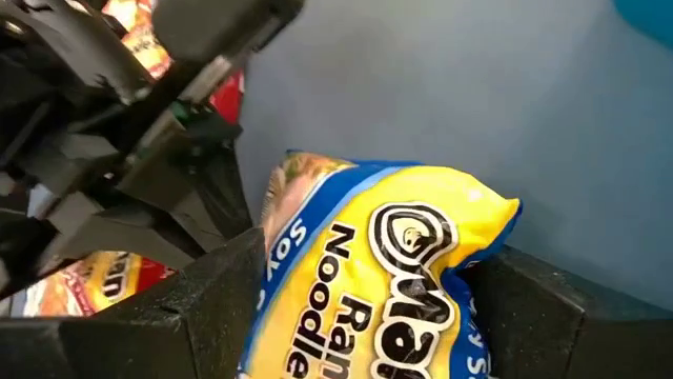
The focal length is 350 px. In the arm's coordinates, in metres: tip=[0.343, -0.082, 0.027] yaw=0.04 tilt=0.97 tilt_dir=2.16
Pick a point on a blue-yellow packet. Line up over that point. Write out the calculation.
Blue-yellow packet: pixel (389, 275)
Spot straight below the gripper: (369, 246)
Gap right in the image: about 0.015 m
Gap up in the image: about -0.013 m
Image right, in the arm's axes = (cos(yaw), sin(yaw)) = (cos(0.04), sin(0.04)) = (0.999, 0.040)
Image up, in the arm's axes = (-sin(yaw), cos(yaw)) = (-0.040, 0.999)
Move = gap right * image right + gap up * image up = 0.015 * (0.999, 0.040) + (-0.013) * (-0.040, 0.999) = (0.016, -0.012) m
Goal = tip + move = (0.343, -0.082) + (0.016, -0.012) = (0.359, -0.094) m
Length of the move = sqrt(0.016^2 + (-0.012)^2) = 0.02000 m
Lined up already (within 0.02 m)? 0.02000 >= 0.02, so no
